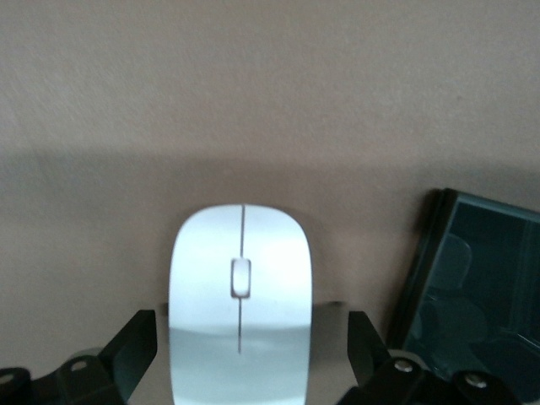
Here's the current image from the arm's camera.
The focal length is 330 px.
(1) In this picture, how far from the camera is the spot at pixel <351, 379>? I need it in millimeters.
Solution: Approximately 157 mm
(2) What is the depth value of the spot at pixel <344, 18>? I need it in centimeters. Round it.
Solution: Approximately 13 cm
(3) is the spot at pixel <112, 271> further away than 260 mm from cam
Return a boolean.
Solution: False
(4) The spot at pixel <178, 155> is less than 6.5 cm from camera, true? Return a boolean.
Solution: False
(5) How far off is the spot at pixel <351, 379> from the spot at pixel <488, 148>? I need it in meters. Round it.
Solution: Approximately 0.12 m
